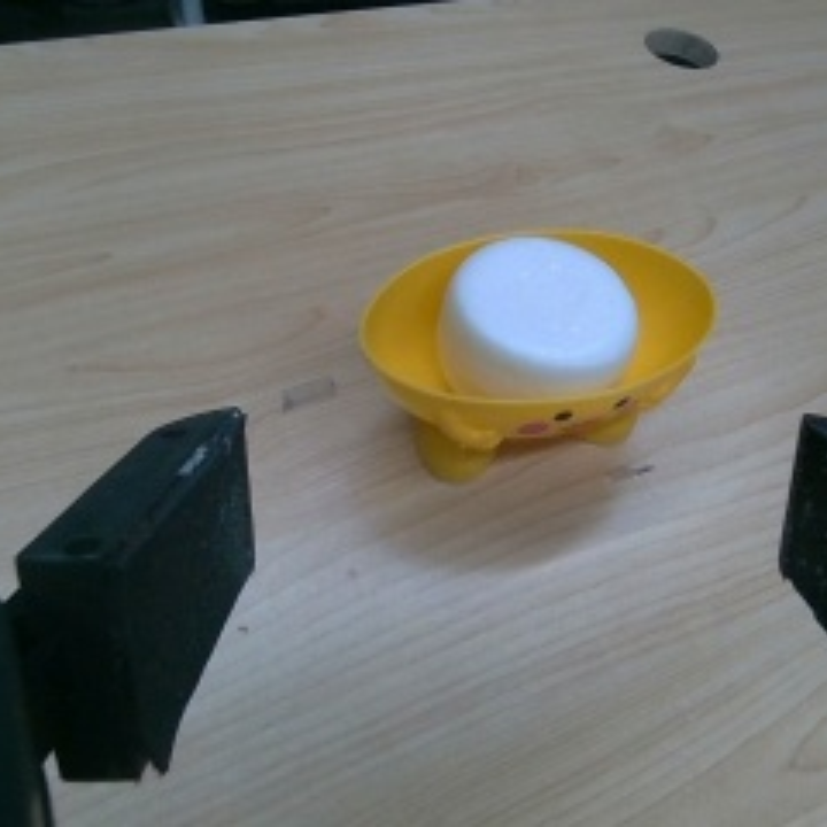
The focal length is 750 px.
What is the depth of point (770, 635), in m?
0.252
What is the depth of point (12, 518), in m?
0.242
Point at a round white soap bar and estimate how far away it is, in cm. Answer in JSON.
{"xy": [539, 318], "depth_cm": 23.7}
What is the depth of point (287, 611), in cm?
23.6
